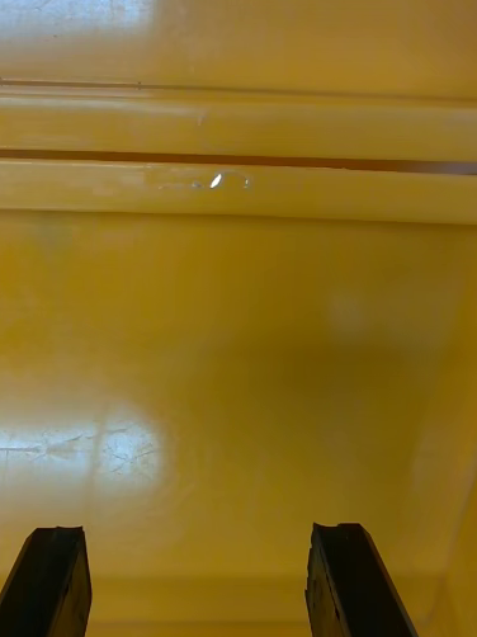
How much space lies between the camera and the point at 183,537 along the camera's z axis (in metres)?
0.28

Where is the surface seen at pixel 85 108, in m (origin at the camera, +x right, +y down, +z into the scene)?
(-0.043, -0.060, 0.137)

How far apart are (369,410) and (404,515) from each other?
0.08 meters

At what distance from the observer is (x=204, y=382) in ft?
0.81

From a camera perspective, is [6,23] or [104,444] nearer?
[6,23]

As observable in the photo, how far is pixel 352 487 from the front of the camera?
0.28m

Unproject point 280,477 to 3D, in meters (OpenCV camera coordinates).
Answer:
(0.023, 0.086, 0.275)

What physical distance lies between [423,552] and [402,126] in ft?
0.85

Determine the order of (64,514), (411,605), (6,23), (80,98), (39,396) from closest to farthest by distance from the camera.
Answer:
(80,98)
(6,23)
(39,396)
(64,514)
(411,605)

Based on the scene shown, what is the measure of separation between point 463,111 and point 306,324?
11.7cm

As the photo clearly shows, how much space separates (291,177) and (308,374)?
0.12m

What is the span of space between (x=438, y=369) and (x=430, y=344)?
1.6cm

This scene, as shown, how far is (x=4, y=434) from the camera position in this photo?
0.25 metres

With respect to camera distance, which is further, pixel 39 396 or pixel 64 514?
pixel 64 514

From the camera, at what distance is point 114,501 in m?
0.27

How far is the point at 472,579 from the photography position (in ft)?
0.96

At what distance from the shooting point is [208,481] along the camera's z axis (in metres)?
0.27

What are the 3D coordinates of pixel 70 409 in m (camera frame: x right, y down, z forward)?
(-0.084, 0.046, 0.246)

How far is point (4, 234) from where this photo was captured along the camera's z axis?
0.21 metres

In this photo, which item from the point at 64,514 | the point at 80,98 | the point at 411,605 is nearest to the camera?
the point at 80,98

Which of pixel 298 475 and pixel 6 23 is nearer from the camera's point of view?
pixel 6 23

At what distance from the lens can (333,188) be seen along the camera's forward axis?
152 millimetres

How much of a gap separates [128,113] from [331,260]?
4.74 inches
